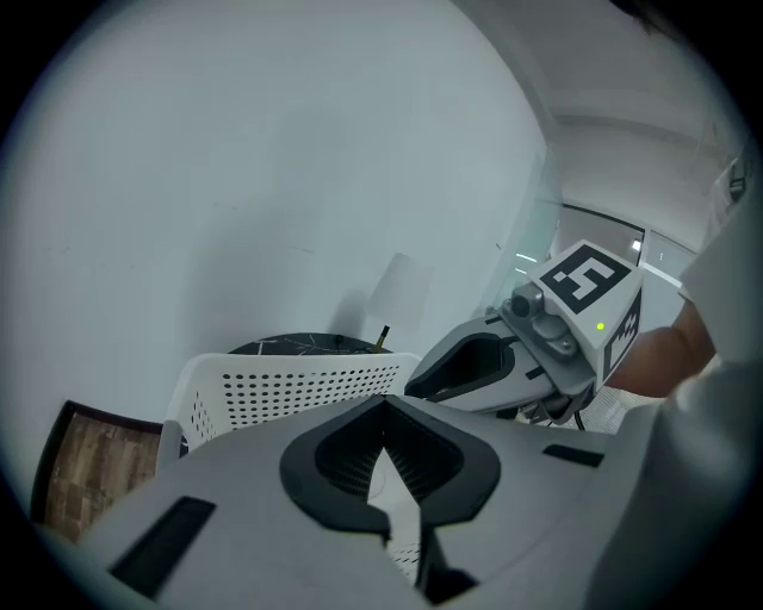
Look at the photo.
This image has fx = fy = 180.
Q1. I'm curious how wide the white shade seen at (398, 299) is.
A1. Looks like 12.8 cm.

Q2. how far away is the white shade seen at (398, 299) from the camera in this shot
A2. About 43.1 cm from the camera.

